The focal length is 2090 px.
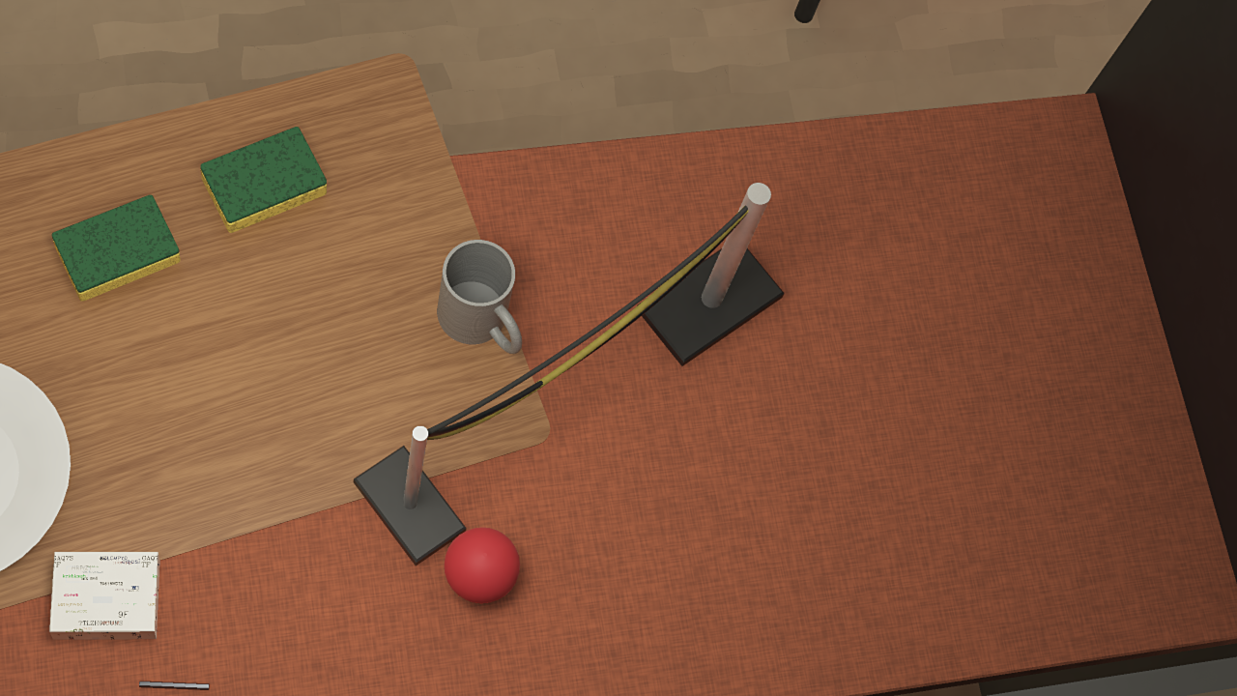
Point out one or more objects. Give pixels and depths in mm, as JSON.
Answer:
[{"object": "ball", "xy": [481, 565], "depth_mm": 1806}, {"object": "sponge", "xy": [116, 247], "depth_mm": 1909}]

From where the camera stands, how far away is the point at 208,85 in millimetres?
2862

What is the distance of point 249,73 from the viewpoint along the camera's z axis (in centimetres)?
287.7

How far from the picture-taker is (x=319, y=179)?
1960mm

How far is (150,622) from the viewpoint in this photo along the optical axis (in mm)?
1785

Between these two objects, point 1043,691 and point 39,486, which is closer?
point 1043,691

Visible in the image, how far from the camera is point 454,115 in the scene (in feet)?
9.50

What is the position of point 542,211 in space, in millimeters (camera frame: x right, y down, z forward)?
(-73, -132, 2013)

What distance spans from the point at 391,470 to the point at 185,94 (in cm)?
114.3

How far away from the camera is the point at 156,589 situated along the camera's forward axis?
5.894 ft

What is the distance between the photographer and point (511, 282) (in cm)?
187.8

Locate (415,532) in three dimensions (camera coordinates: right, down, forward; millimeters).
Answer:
(-181, 164, 1860)

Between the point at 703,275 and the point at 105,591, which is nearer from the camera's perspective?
the point at 105,591

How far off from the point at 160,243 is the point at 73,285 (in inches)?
3.42

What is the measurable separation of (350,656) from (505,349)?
31.2 centimetres

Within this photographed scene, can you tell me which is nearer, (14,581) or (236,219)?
(14,581)

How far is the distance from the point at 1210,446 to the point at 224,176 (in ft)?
3.16

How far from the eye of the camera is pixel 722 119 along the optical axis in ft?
9.69
